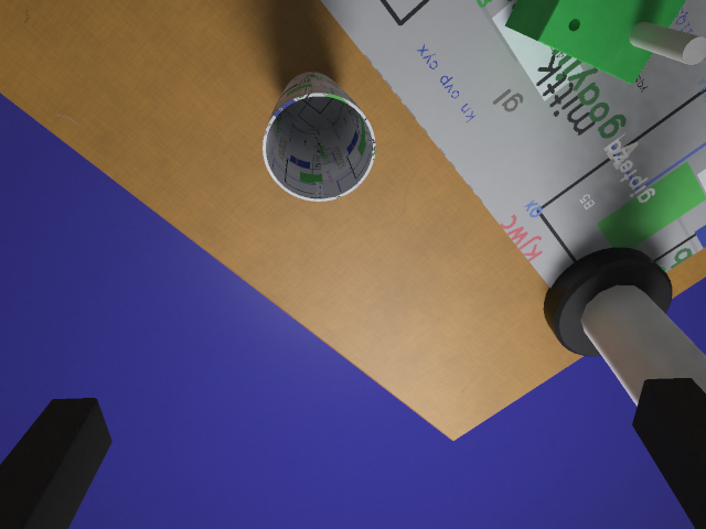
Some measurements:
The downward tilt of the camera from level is 58°.
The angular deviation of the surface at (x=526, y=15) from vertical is 0°.
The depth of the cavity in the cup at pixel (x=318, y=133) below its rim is 7.8 cm.
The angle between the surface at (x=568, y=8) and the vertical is 90°.
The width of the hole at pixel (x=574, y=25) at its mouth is 0.6 cm.
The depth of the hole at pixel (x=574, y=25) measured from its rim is 0.4 cm.
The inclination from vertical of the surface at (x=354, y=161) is 5°.
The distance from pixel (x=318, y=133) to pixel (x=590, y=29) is 15.3 cm.
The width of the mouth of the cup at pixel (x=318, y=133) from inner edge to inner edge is 5.0 cm.
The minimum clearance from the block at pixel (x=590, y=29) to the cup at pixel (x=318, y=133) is 9.3 cm.
